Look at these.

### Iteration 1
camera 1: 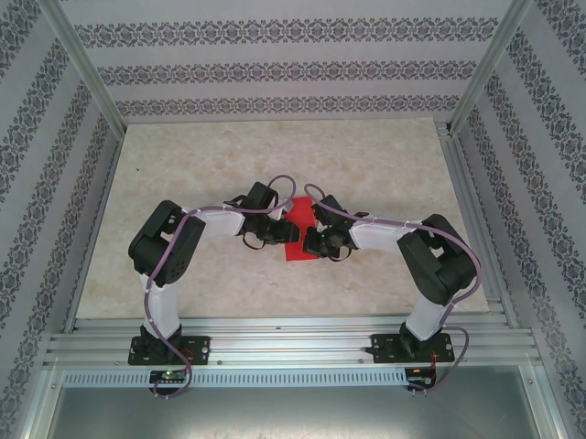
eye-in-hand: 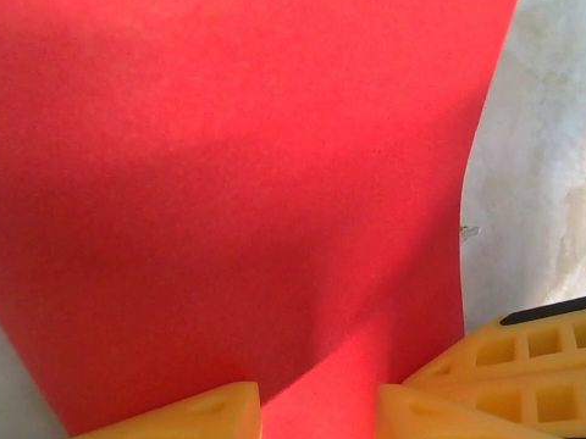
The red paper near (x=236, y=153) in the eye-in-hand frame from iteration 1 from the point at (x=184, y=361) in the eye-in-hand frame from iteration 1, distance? ~0.036 meters
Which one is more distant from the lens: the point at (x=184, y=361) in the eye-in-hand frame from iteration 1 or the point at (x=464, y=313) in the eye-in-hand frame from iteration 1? the point at (x=464, y=313) in the eye-in-hand frame from iteration 1

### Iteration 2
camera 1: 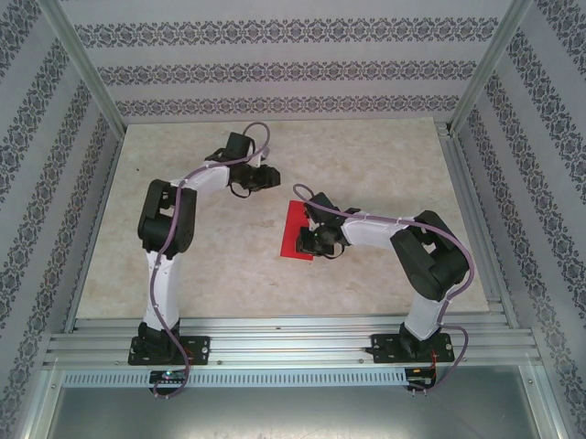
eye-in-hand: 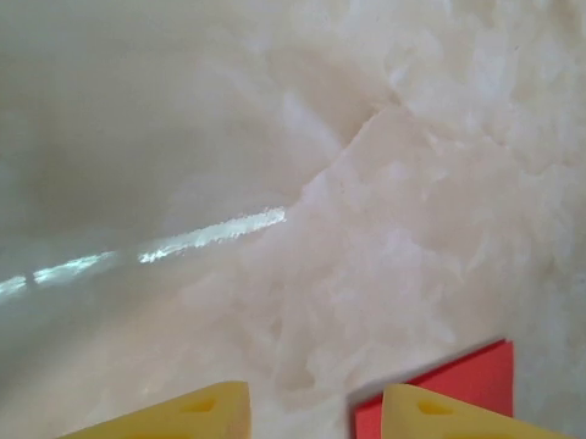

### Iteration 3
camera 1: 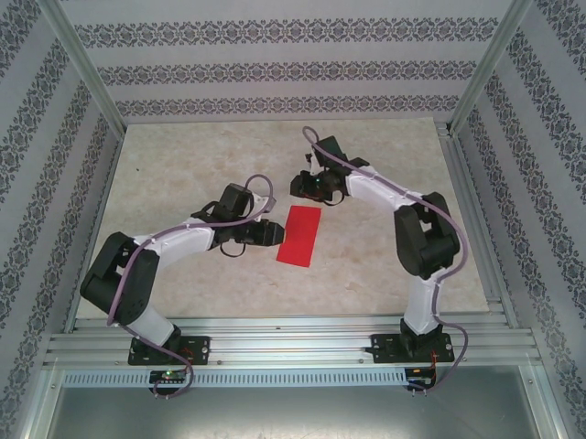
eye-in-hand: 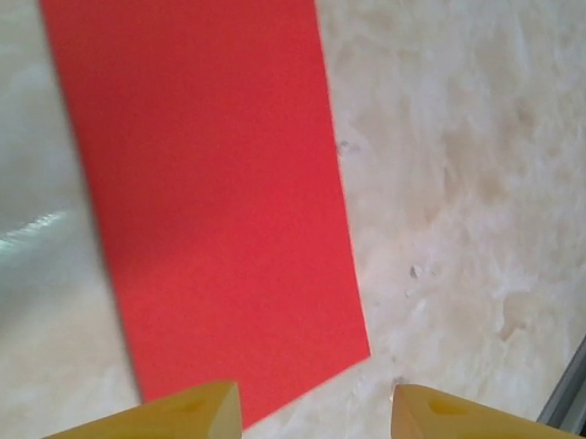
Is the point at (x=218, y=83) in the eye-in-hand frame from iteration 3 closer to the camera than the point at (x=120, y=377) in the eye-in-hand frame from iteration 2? no
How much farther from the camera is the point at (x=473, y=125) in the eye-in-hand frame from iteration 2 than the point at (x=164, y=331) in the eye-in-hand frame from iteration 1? 0.113 meters
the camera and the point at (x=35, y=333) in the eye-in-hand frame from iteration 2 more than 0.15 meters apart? no
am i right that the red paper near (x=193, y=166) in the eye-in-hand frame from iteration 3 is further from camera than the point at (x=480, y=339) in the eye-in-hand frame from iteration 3 no
